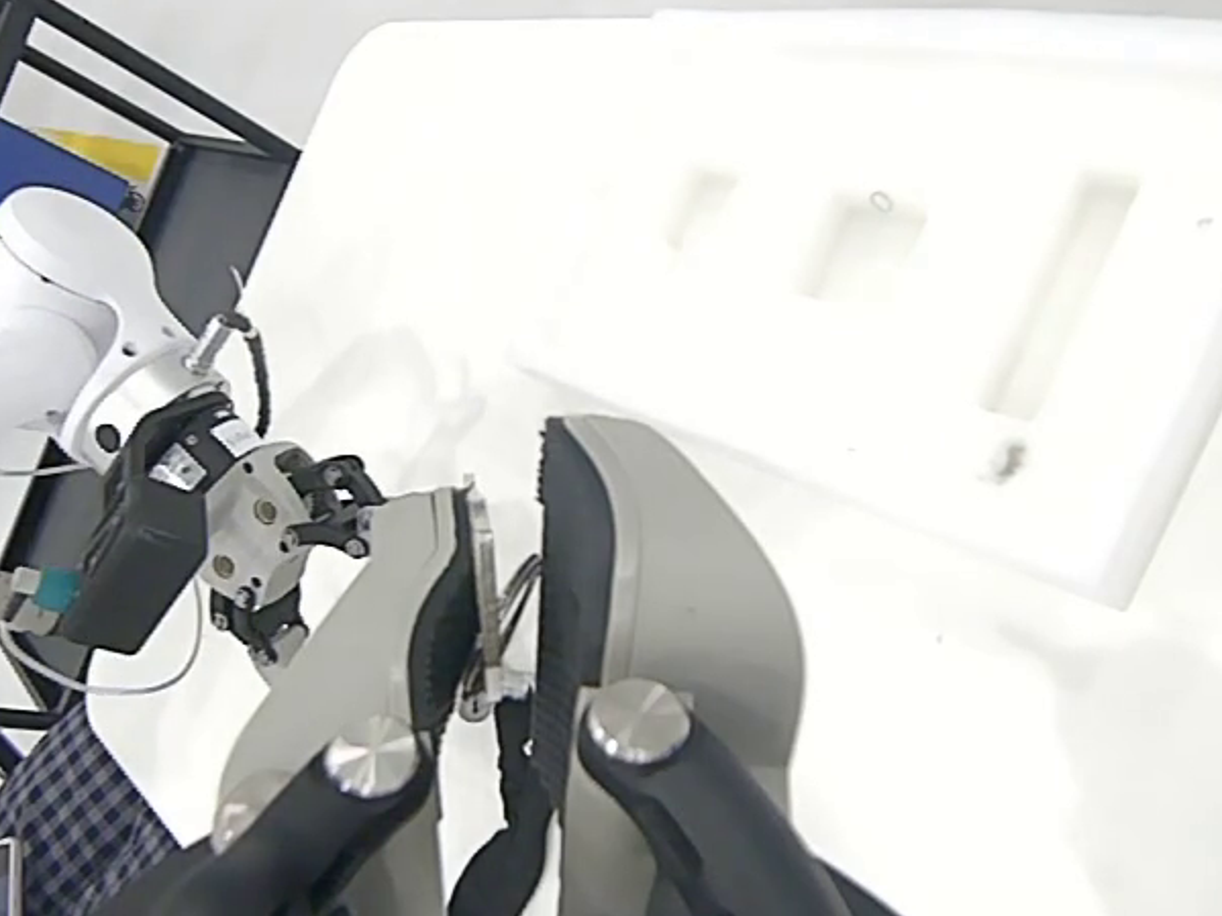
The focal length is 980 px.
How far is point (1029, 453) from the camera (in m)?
0.349
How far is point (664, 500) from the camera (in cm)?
10.3
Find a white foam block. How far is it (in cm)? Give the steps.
Pixel: (963, 272)
Edges: (828, 488), (1019, 14)
Size in pixels = √((1019 − 828)² + (488 − 14)²) = 511 px
Actual size ≈ 20.7 cm
Distance from the camera = focal length × actual size ÷ size in pixels = 980 × 20.7 ÷ 511 = 39.7 cm
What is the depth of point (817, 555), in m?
0.429
